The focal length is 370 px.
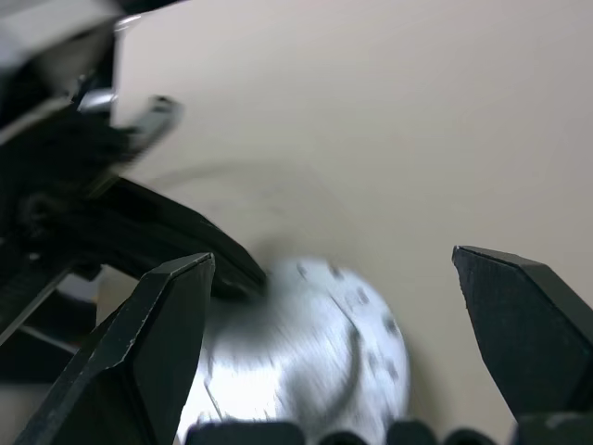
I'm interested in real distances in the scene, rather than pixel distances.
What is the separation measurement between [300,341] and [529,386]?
8.6 centimetres

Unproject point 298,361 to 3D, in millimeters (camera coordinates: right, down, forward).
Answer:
(3, 53, 140)

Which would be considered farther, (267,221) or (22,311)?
(267,221)

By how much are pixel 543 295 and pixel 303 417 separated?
0.09 metres

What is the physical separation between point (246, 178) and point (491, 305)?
19.2cm

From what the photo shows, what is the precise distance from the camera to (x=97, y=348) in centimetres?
6.0

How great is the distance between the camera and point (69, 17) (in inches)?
3.95

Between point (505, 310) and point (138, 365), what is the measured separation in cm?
7.4

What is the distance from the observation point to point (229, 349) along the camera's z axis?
0.476 ft

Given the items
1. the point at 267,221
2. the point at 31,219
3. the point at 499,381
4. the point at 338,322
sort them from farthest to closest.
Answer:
the point at 267,221, the point at 338,322, the point at 31,219, the point at 499,381

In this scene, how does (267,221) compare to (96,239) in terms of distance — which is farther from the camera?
(267,221)

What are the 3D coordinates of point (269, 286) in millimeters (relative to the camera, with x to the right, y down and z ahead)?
(-10, 27, 159)

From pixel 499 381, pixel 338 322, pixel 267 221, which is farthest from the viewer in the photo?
pixel 267 221

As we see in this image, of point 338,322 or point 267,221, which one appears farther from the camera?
point 267,221

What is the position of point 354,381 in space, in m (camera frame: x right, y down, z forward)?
(0.023, 0.058, 0.133)

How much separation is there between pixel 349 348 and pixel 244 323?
0.04 m

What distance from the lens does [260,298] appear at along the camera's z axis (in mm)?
154

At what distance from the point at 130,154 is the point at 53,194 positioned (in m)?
0.03

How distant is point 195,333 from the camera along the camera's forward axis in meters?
0.09

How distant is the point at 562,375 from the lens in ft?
0.21

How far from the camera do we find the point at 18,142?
114mm

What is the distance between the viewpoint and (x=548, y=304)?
6.7 cm

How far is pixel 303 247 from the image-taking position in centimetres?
20.7
